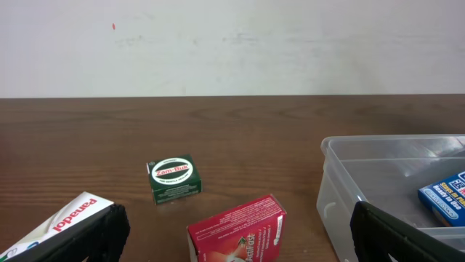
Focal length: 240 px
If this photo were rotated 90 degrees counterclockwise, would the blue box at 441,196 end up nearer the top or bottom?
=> top
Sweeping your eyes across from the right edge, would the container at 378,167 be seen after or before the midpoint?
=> before
